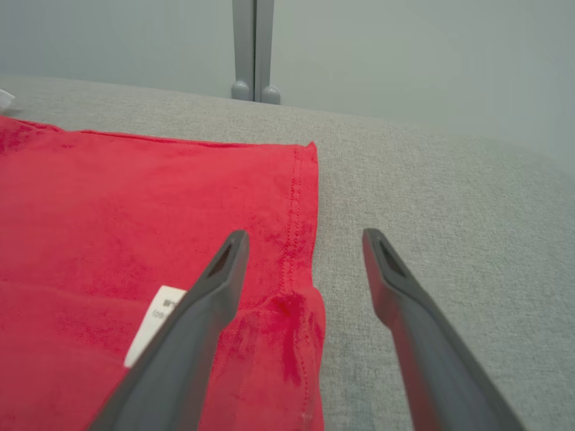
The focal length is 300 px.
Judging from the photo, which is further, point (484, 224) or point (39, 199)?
point (484, 224)

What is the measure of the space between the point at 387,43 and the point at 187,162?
491 mm

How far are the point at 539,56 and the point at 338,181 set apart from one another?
0.56 metres

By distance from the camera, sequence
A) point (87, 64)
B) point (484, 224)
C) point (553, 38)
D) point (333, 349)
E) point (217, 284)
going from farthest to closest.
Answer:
point (87, 64) > point (553, 38) > point (484, 224) > point (333, 349) > point (217, 284)

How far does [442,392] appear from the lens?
0.181 ft

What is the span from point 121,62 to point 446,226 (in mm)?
708

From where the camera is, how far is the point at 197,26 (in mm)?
558

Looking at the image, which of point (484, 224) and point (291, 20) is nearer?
point (484, 224)

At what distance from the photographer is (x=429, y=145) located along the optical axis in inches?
11.72

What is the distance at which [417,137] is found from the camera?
0.30m

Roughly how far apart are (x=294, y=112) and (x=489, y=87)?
0.47m

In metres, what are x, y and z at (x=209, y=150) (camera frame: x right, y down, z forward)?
(-0.059, -0.050, 0.228)

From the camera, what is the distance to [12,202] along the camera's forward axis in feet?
0.59

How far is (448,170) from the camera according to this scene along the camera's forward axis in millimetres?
267

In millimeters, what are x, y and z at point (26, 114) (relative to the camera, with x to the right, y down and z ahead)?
(-234, -91, 261)

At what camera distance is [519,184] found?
0.27 meters

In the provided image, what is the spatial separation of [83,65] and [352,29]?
0.57 meters

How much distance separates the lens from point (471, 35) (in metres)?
0.50

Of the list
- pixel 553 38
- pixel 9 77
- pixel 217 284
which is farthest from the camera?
pixel 553 38

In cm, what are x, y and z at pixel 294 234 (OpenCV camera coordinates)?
(0.5, 1.2, 18.0)

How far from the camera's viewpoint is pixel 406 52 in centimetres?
53.6

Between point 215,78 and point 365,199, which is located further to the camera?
point 215,78

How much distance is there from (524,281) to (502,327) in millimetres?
46
